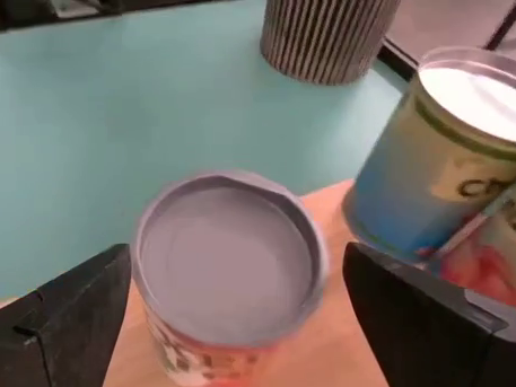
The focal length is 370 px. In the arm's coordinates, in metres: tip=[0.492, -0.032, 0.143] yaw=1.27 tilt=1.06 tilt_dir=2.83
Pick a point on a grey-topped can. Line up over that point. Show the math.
Grey-topped can: pixel (228, 258)
Going straight down, the gripper lands at: (248, 274)
Offset right in the picture ≈ -0.007 m
Offset up in the picture ≈ 0.004 m
Picture right, in the arm's axes = (cos(yaw), sin(yaw)) = (cos(1.27), sin(1.27)) = (0.296, 0.955)
Picture up, in the arm's axes = (-sin(yaw), cos(yaw)) = (-0.955, 0.296)
Move = offset right × picture right + offset up × picture up = -0.007 × (0.296, 0.955) + 0.004 × (-0.955, 0.296) = (-0.006, -0.006) m
Goal = tip + move = (0.492, -0.032) + (-0.006, -0.006) = (0.486, -0.038) m
Distance to move = √((-0.006)² + (-0.006)²) = 0.008 m
Lined up before moving (within 0.02 m)? 0.008 < 0.02, so yes
